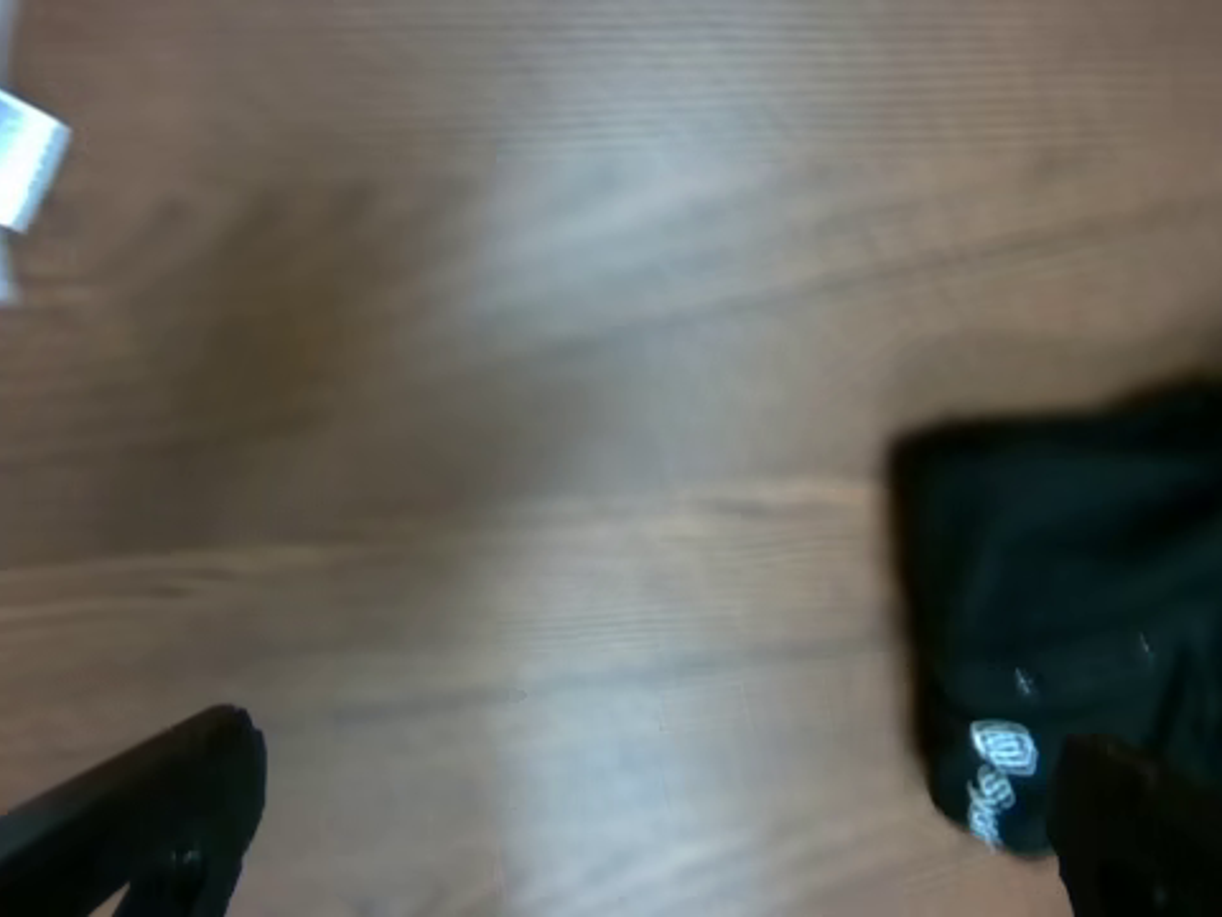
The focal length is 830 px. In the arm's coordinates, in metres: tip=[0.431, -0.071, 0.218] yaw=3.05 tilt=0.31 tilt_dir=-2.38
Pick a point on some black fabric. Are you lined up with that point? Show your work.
Black fabric: pixel (1159, 574)
Spot straight below the gripper: (536, 419)
Gap right in the picture ≈ 0.233 m
Gap up in the picture ≈ -0.056 m
Picture right, in the arm's axes = (cos(yaw), sin(yaw)) = (cos(3.05), sin(3.05)) = (-0.996, 0.091)
Picture up, in the arm's axes = (-sin(yaw), cos(yaw)) = (-0.091, -0.996)
Move = gap right × picture right + gap up × picture up = 0.233 × (-0.996, 0.091) + (-0.056) × (-0.091, -0.996) = (-0.227, 0.077) m
Goal = tip + move = (0.431, -0.071) + (-0.227, 0.077) = (0.204, 0.006) m
Distance to move = √((-0.227)² + 0.077²) = 0.240 m
Lined up (within 0.02 m)? 0.240 ≥ 0.02, so no
